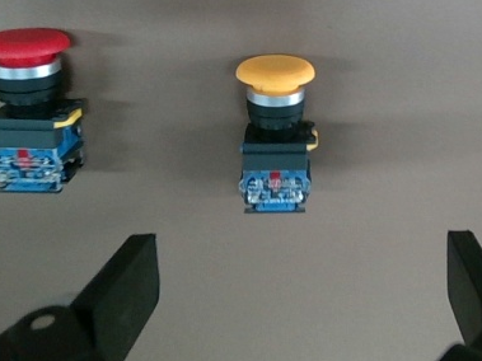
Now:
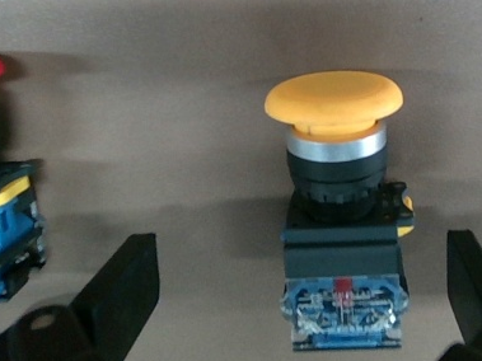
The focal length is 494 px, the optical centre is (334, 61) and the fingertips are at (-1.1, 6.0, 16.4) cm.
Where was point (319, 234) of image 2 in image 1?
[262, 146]
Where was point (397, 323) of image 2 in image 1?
[304, 200]
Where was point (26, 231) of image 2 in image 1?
[75, 143]
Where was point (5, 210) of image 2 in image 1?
[68, 128]
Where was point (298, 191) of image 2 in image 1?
[252, 122]
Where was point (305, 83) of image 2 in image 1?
[259, 61]
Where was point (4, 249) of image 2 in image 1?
[67, 151]
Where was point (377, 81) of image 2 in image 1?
[301, 63]
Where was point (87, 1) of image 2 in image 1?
out of view
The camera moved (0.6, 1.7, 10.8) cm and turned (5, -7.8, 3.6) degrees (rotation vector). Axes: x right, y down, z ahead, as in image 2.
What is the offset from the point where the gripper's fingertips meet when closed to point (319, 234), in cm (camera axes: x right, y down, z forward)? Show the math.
Match in image 1: (262, 146)
Lens distortion: small
Corrected for the turn = (262, 146) rotated by (-5, 7.8, -3.6) degrees = (336, 192)
Disparity in y = 192 - 234 = -42 px
Pixels from centre = 192 - 61 = 131 px
Depth = (focal length × move down - pixels from centre × move ahead) / disparity = (494 × 1.7 - 131 × 10.8) / (-42) = (839.8 - 1414.8) / (-42) = -575 / (-42) = 13.7 cm
Right of the camera = (x - centre x) × depth / focal length = (319 - 334) × 13.7 / 494 = -0.4 cm
Down from the camera = (y - centre y) × depth / focal length = (234 - 61) × 13.7 / 494 = 4.8 cm
Offset = (right, down, depth) - fingertips = (-0.4, 4.8, 13.7) - (-1.1, 6.0, 16.4) = (0.7, -1.2, -2.7) cm
Between the fingers? maybe
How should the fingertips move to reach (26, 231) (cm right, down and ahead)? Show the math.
Match in image 1: (75, 143)
Lens distortion: small
Corrected for the turn = (75, 143) rotated by (-5, 7.8, -3.6) degrees = (158, 195)
Disparity in x = 158 - 26 = 132 px
Pixels from centre = 158 - 334 = -176 px
Depth = (focal length × move right - pixels from centre × move ahead) / disparity = (494 × 0.6 - (-176) × 10.8) / 132 = (296.4 - (-1900.8)) / 132 = 2197.2 / 132 = 16.6 cm
Right of the camera ≈ -10.5 cm
Down from the camera ≈ 5.8 cm
Offset = (right, down, depth) - fingertips = (-10.5, 5.8, 16.6) - (-1.1, 6.0, 16.4) = (-9.4, -0.2, 0.2) cm
Between the fingers? no
